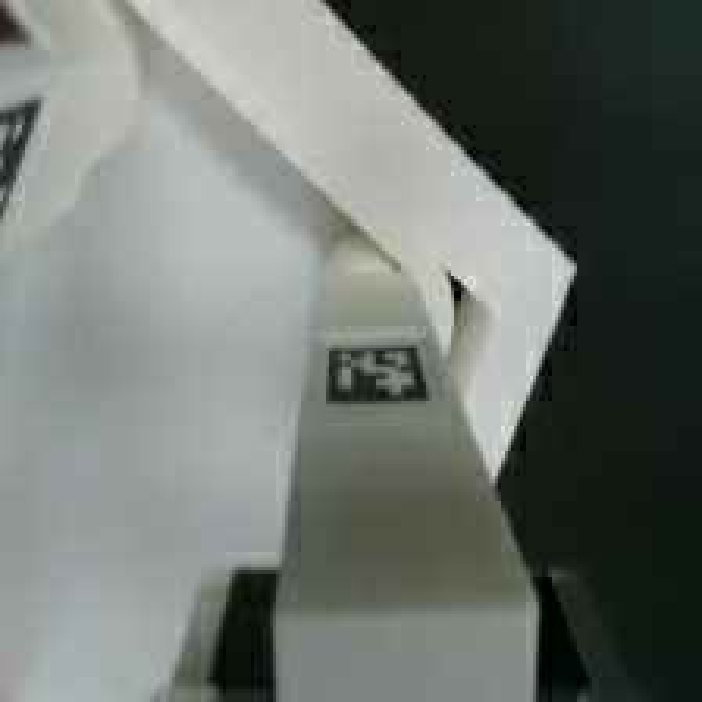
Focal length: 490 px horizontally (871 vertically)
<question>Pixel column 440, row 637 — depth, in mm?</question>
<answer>62 millimeters from the camera.</answer>
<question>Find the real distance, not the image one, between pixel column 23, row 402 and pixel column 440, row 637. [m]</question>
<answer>About 0.184 meters, straight-line.</answer>
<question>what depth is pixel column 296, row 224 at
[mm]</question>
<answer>Its depth is about 180 millimeters.</answer>
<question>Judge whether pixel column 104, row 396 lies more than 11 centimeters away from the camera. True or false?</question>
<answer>true</answer>
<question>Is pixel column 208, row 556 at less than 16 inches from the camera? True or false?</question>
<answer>true</answer>
